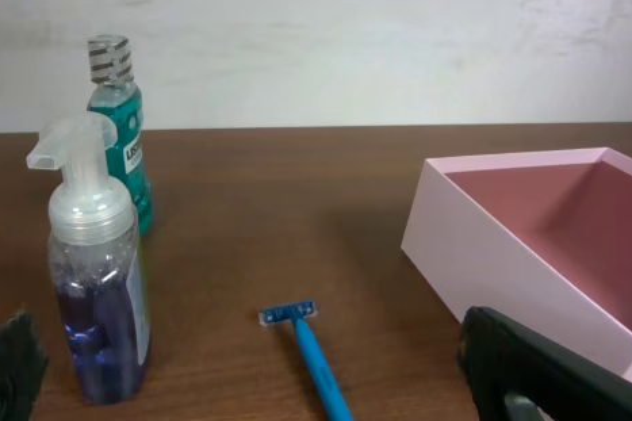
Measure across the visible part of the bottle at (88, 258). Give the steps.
Real size: about 4.4 cm
Endpoints: (51, 267), (139, 248)
Size in the image = sqrt((139 - 51)^2 + (267 - 248)^2) = 90 px
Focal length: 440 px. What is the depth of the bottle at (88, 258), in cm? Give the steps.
Depth = focal length * real size / size in the image = 440 * 4.4 / 90 = 21.5 cm
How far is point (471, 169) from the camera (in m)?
0.371
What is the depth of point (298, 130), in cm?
63.6
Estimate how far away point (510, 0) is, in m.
0.610
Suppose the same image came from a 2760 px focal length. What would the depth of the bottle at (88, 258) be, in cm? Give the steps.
Depth = focal length * real size / size in the image = 2760 * 4.4 / 90 = 134.9 cm
